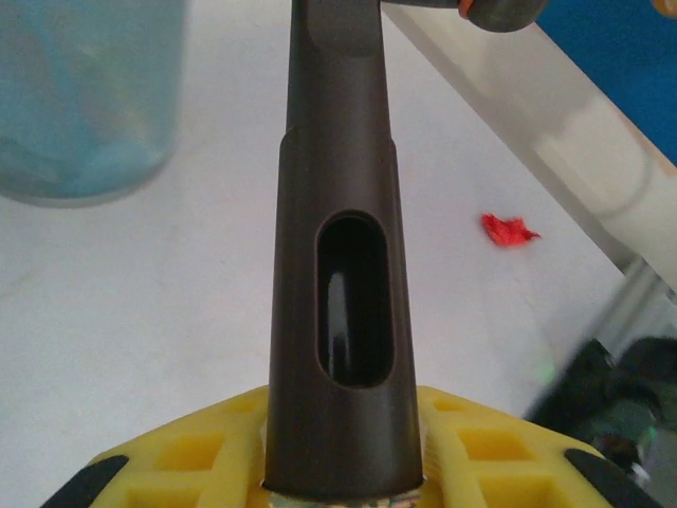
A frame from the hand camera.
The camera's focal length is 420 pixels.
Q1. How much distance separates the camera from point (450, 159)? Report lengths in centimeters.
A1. Looks like 61.3 cm.

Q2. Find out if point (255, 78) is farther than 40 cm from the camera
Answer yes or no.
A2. Yes.

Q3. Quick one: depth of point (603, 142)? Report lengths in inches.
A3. Roughly 24.6 in.

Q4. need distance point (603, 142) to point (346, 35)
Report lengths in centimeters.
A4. That's roughly 68.1 cm.

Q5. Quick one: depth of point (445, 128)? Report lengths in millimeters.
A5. Roughly 639 mm.

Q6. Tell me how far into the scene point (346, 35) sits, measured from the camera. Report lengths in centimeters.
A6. About 8.5 cm.

